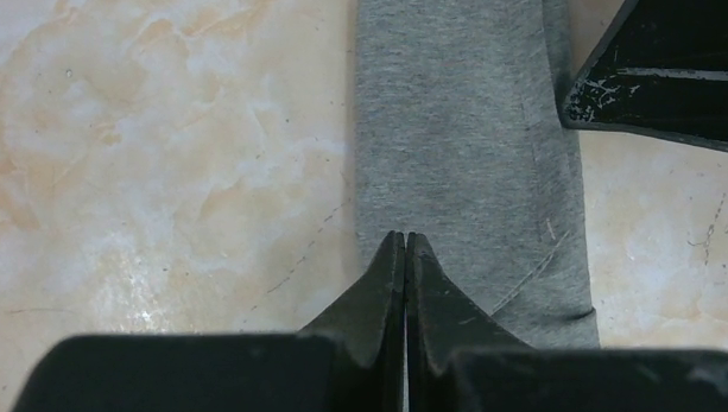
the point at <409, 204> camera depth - 19 centimetres
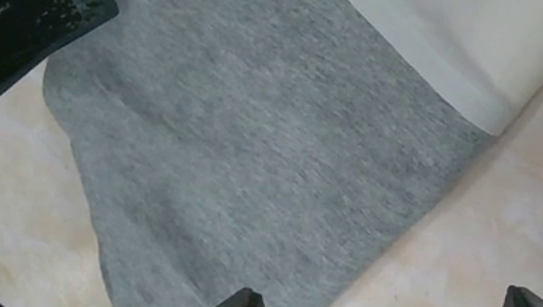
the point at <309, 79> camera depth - 22 centimetres
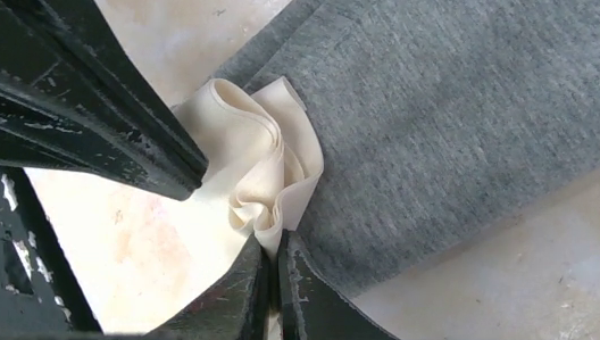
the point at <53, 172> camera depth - 20 centimetres
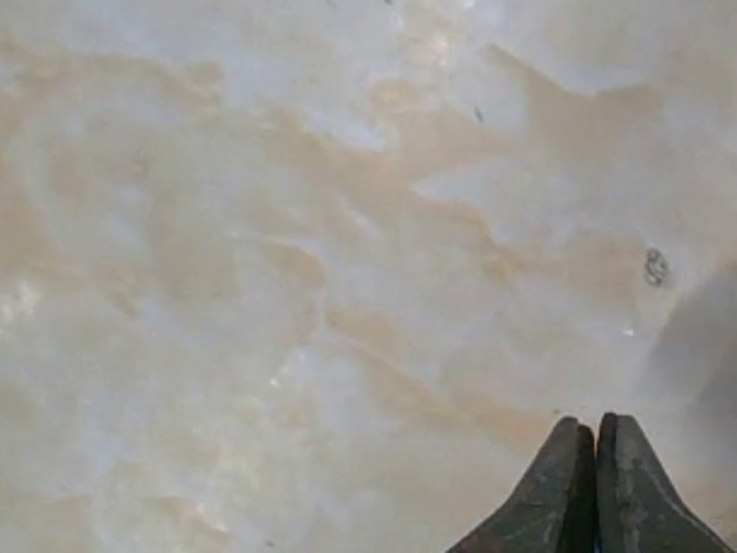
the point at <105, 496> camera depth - 25 centimetres
